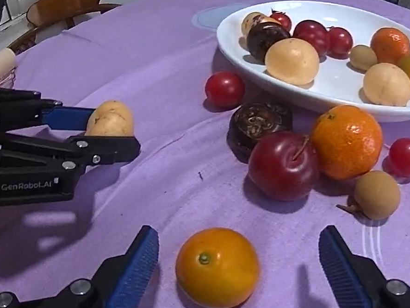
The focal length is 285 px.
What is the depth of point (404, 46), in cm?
23.7
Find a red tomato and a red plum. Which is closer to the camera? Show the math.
Red tomato: at (225, 89), depth ≈ 21.8 cm
Red plum: at (282, 166), depth ≈ 14.8 cm
Comparison: 14.8 < 21.8
Closer to the camera: red plum
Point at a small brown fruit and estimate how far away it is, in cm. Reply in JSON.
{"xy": [376, 195], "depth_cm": 14.7}
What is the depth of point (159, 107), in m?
0.241
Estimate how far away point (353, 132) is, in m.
0.153
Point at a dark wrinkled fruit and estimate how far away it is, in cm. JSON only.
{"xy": [260, 124], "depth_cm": 18.9}
